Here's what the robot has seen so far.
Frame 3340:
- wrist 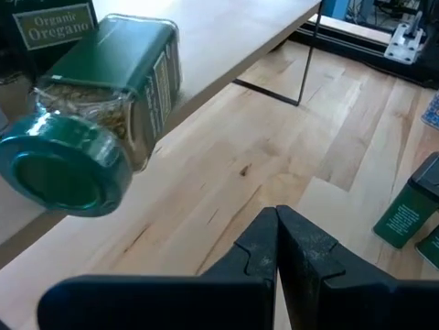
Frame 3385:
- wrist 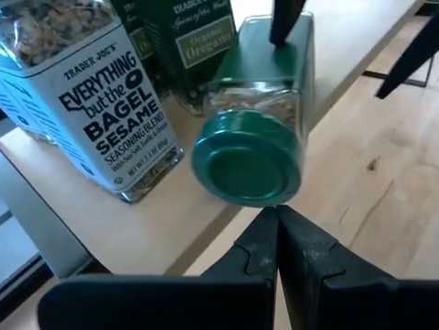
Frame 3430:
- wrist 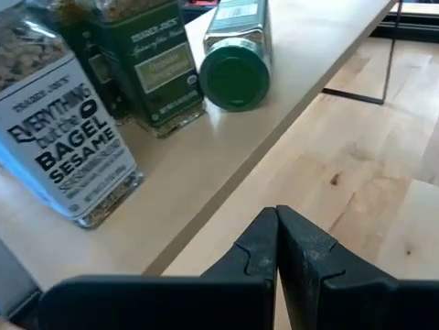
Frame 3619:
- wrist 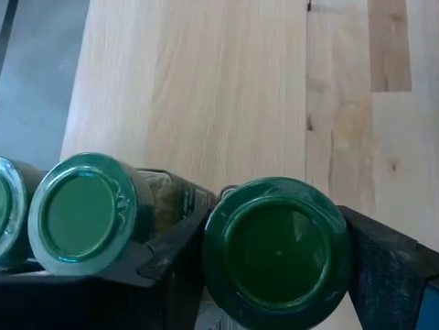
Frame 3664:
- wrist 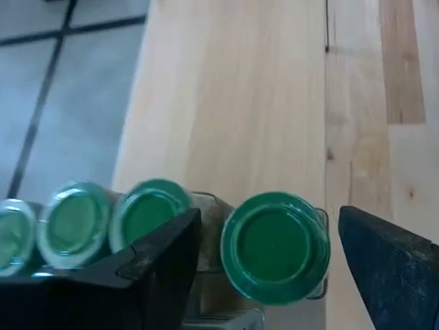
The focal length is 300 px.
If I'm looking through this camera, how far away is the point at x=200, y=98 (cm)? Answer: 28.1
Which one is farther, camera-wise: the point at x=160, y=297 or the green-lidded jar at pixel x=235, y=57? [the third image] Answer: green-lidded jar at pixel x=235, y=57
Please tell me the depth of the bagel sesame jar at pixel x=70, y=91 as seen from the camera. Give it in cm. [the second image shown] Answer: 10.8
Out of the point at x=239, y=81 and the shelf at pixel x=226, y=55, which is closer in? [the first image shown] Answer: shelf at pixel x=226, y=55
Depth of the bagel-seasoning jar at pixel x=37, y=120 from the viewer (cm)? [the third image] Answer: 11.6
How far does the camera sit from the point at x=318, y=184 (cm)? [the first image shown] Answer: 33.3
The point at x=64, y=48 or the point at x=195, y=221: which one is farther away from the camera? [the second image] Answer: point at x=195, y=221
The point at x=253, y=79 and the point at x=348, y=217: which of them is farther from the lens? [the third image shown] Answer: point at x=348, y=217
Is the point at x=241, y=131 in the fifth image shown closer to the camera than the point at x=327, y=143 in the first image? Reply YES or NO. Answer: YES
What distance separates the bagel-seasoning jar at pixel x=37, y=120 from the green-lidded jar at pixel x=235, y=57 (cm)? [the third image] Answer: 10.5
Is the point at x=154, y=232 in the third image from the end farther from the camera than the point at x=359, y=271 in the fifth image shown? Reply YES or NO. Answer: YES
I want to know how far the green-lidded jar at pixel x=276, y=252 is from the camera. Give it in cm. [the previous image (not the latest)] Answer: 7.9
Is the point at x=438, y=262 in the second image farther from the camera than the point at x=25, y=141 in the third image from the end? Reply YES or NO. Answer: YES
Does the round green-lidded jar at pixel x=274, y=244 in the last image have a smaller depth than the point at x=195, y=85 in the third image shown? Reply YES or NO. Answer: YES
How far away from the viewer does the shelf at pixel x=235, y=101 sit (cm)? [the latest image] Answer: 26.6
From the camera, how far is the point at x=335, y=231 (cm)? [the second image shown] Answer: 26.7
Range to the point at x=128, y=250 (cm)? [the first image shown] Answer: 27.8
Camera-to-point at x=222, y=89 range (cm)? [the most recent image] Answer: 27.5
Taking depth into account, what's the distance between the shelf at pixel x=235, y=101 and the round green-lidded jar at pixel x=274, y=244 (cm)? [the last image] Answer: 17.8
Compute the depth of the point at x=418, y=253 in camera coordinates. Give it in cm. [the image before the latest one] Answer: 6.3
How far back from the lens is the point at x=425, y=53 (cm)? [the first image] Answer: 48.4
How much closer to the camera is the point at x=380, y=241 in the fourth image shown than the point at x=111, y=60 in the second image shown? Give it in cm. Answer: 4.5
